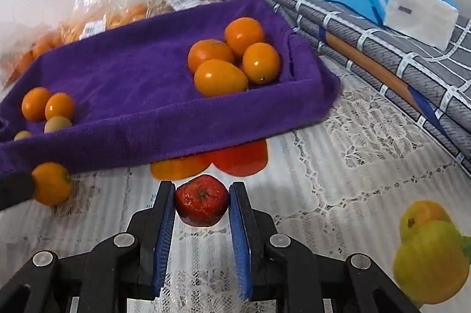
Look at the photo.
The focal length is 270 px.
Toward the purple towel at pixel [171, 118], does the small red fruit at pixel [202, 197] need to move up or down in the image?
up

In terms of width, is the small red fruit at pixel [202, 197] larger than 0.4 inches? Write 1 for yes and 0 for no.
1

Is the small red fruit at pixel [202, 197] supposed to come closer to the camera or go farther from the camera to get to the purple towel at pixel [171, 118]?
farther

